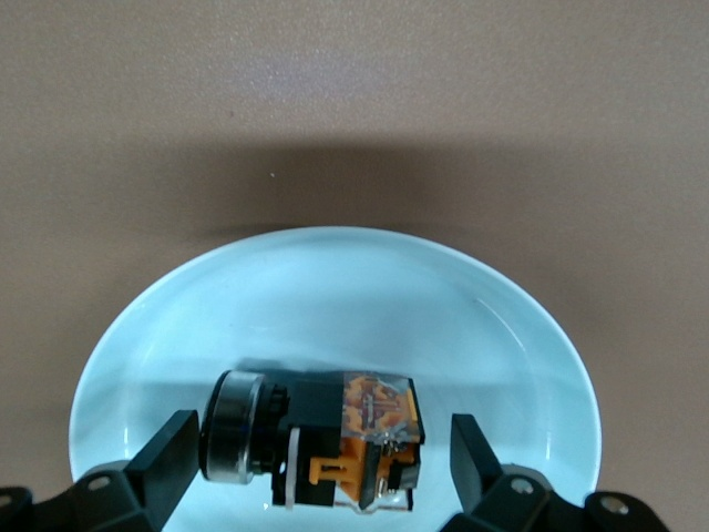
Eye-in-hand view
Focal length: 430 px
[request] distance camera the switch
[reply] 0.125 m
[request] At what distance from the camera does the surface at (x=379, y=275) appear?
[reply] 0.142 m
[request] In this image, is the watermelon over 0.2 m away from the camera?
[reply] No watermelon in this image
